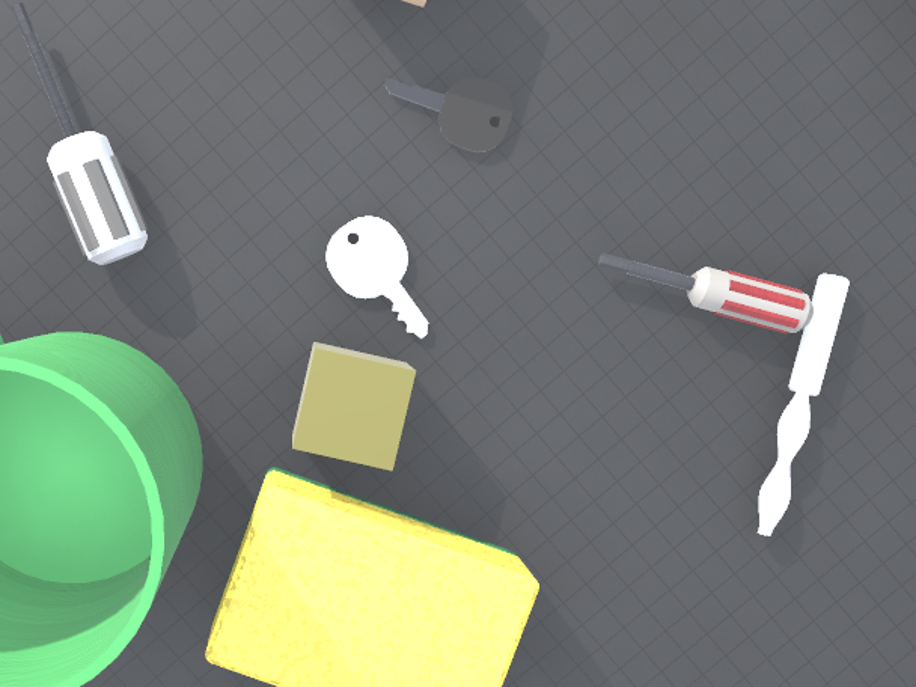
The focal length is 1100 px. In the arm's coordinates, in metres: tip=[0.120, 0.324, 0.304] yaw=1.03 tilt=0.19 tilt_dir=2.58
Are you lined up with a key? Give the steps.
Key: at (374, 267)
Where the gripper would land: (334, 394)
Offset right in the image ≈ 0.015 m
Offset up in the image ≈ 0.039 m
Image right, in the arm's axes = (cos(yaw), sin(yaw)) = (cos(1.03), sin(1.03)) = (0.515, 0.857)
Image up, in the arm's axes = (-sin(yaw), cos(yaw)) = (-0.857, 0.515)
Move = offset right × image right + offset up × image up = 0.015 × (0.515, 0.857) + 0.039 × (-0.857, 0.515) = (-0.026, 0.033) m
New position = tip + move = (0.120, 0.324) + (-0.026, 0.033) = (0.094, 0.357) m
Length of the move = √((-0.026)² + 0.033²) = 0.042 m
Lined up (within 0.02 m)? 0.042 ≥ 0.02, so no
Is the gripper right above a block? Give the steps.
Block: at (353, 406)
Where the gripper would land: (334, 394)
Offset right in the image ≈ 0.006 m
Offset up in the image ≈ -0.004 m
Image right, in the arm's axes = (cos(yaw), sin(yaw)) = (cos(1.03), sin(1.03)) = (0.515, 0.857)
Image up, in the arm's axes = (-sin(yaw), cos(yaw)) = (-0.857, 0.515)
Move = offset right × image right + offset up × image up = 0.006 × (0.515, 0.857) + (-0.004) × (-0.857, 0.515) = (0.007, 0.003) m
New position = tip + move = (0.120, 0.324) + (0.007, 0.003) = (0.127, 0.327) m
Length of the move = √(0.007² + 0.003²) = 0.008 m
Lined up (within 0.02 m)? 0.008 < 0.02, so yes
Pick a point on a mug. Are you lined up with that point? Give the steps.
Mug: at (0, 499)
Where the gripper would land: (334, 394)
Offset right in the image ≈ -0.114 m
Offset up in the image ≈ -0.038 m
Image right, in the arm's axes = (cos(yaw), sin(yaw)) = (cos(1.03), sin(1.03)) = (0.515, 0.857)
Image up, in the arm's axes = (-sin(yaw), cos(yaw)) = (-0.857, 0.515)
Move = offset right × image right + offset up × image up = -0.114 × (0.515, 0.857) + (-0.038) × (-0.857, 0.515) = (-0.026, -0.117) m
New position = tip + move = (0.120, 0.324) + (-0.026, -0.117) = (0.094, 0.207) m
Length of the move = √((-0.026)² + (-0.117)²) = 0.120 m
Lined up (within 0.02 m)? 0.120 ≥ 0.02, so no
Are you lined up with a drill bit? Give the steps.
Drill bit: at (803, 387)
Where the gripper would land: (334, 394)
Offset right in the image ≈ 0.159 m
Offset up in the image ≈ -0.003 m
Image right, in the arm's axes = (cos(yaw), sin(yaw)) = (cos(1.03), sin(1.03)) = (0.515, 0.857)
Image up, in the arm's axes = (-sin(yaw), cos(yaw)) = (-0.857, 0.515)
Move = offset right × image right + offset up × image up = 0.159 × (0.515, 0.857) + (-0.003) × (-0.857, 0.515) = (0.084, 0.135) m
New position = tip + move = (0.120, 0.324) + (0.084, 0.135) = (0.204, 0.459) m
Length of the move = √(0.084² + 0.135²) = 0.159 m
Lined up (within 0.02 m)? 0.159 ≥ 0.02, so no
